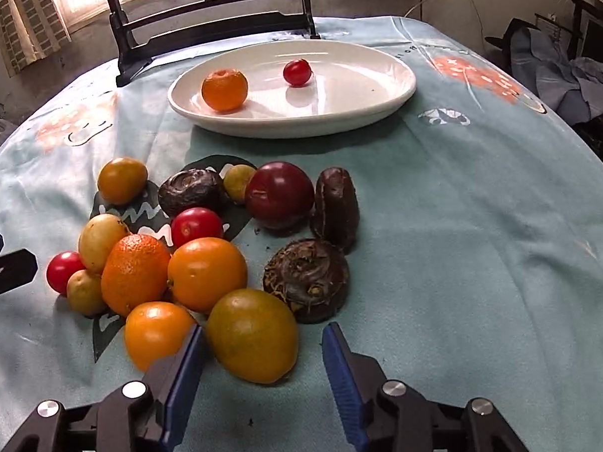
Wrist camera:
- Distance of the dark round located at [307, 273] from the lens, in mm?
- 143 millimetres
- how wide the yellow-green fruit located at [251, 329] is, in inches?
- 1.5 inches
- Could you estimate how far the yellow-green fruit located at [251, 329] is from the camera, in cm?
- 11.8 centimetres
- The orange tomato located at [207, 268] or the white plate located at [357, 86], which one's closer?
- the orange tomato
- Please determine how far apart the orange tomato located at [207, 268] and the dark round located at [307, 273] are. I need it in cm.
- 4.6 centimetres
